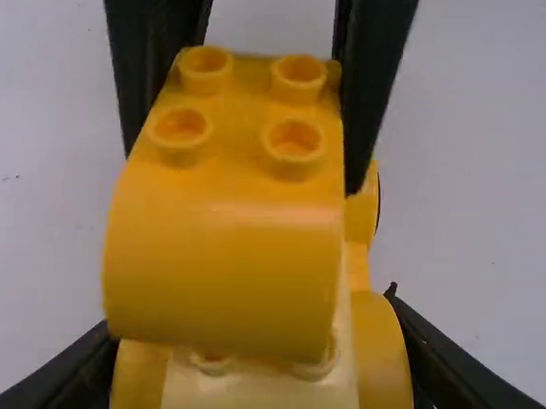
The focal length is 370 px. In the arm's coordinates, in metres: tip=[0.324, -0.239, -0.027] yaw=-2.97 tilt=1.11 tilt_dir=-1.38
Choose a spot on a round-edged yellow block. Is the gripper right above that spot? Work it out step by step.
Round-edged yellow block: pixel (223, 267)
Going straight down, the gripper lands at: (260, 319)
Offset right in the picture: about -0.003 m
Offset up in the picture: about -0.009 m (as if seen from straight overhead; perspective puts the point's pixel above the landing spot)
Picture right, in the arm's axes = (cos(yaw), sin(yaw)) = (cos(-2.97), sin(-2.97)) = (-0.985, -0.171)
Picture up, in the arm's axes = (-sin(yaw), cos(yaw)) = (0.171, -0.985)
Move = offset right * picture right + offset up * picture up = -0.003 * (-0.985, -0.171) + (-0.009) * (0.171, -0.985) = (0.001, 0.009) m
New position = tip + move = (0.324, -0.239) + (0.001, 0.009) = (0.325, -0.230) m
Length of the move = sqrt(0.001^2 + 0.009^2) = 0.009 m
Lined up (within 0.02 m)? 0.009 < 0.02, so yes
